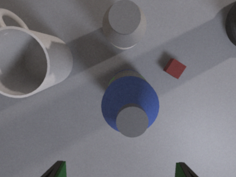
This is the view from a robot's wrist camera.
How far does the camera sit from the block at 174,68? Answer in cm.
32.0 centimetres
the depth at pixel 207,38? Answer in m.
0.334 metres
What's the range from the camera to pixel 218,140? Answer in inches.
14.4 inches
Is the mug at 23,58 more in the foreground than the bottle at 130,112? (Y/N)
N
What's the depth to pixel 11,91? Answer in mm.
257 millimetres
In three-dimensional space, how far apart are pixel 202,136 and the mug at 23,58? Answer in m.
0.358 metres
